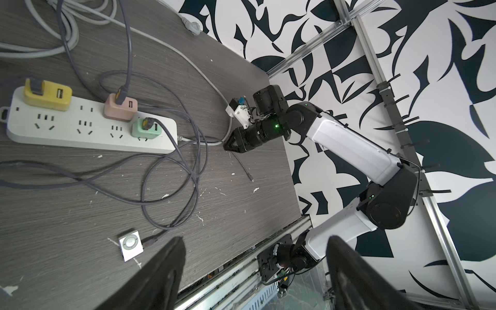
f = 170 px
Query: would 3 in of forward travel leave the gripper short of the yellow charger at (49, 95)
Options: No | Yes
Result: Yes
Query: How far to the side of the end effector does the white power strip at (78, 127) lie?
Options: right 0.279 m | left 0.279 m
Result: left 0.279 m
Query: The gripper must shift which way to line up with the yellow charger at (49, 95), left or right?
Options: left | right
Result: left
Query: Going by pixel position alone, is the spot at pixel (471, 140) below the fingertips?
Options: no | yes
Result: no
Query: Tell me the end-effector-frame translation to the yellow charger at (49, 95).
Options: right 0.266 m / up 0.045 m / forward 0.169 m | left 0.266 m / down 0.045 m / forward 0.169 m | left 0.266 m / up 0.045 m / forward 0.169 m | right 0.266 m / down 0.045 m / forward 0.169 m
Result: left 0.266 m / up 0.045 m / forward 0.169 m
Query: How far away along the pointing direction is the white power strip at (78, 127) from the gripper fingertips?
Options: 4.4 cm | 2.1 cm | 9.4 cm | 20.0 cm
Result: 20.0 cm
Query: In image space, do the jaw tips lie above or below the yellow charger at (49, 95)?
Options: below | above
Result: below
